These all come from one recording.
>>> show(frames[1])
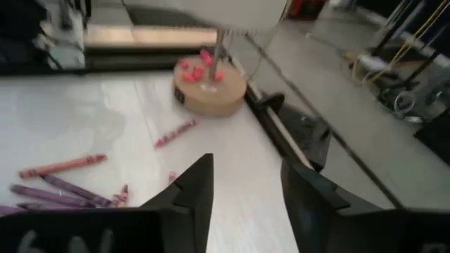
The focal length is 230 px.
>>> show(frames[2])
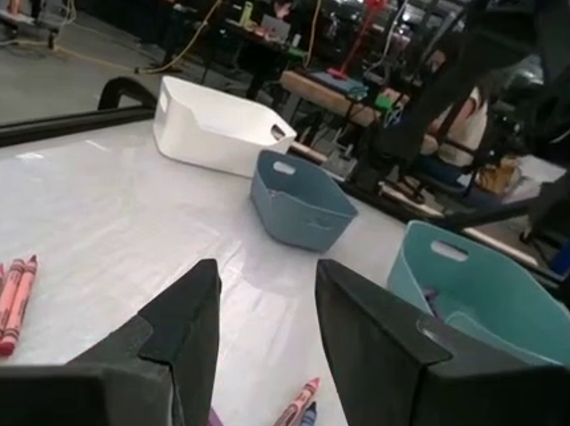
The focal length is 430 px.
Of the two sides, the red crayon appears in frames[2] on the left.
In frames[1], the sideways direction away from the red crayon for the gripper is right.
